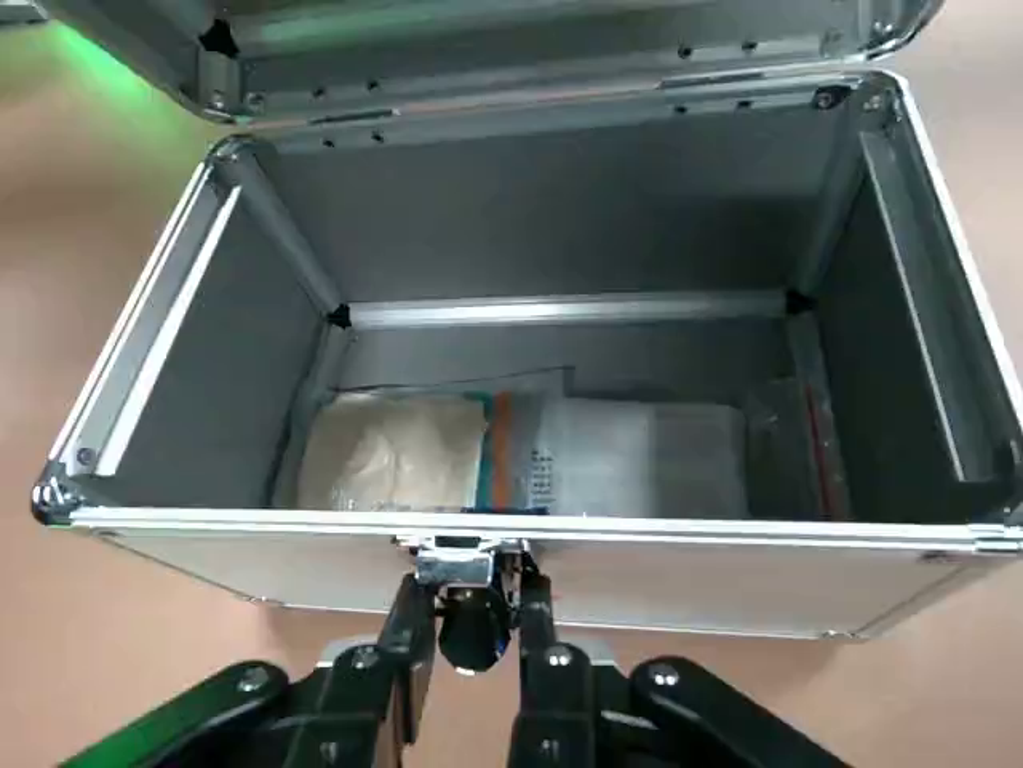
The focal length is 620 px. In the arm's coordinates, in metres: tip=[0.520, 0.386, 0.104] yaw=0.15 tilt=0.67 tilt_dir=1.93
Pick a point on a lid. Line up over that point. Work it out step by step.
Lid: pixel (240, 60)
Going straight down, the gripper lands at: (479, 603)
Error right in the image ≈ -0.089 m
Error up in the image ≈ 0.198 m
Image right, in the arm's axes = (cos(yaw), sin(yaw)) = (cos(0.15), sin(0.15)) = (0.989, 0.149)
Image up, in the arm's axes = (-sin(yaw), cos(yaw)) = (-0.149, 0.989)
Move = error right × image right + error up × image up = -0.089 × (0.989, 0.149) + 0.198 × (-0.149, 0.989) = (-0.118, 0.183) m
Target = tip + move = (0.520, 0.386) + (-0.118, 0.183) = (0.402, 0.569) m
Distance to move = √((-0.118)² + 0.183²) = 0.218 m
Lined up to begin with (within 0.02 m)? 0.218 ≥ 0.02, so no
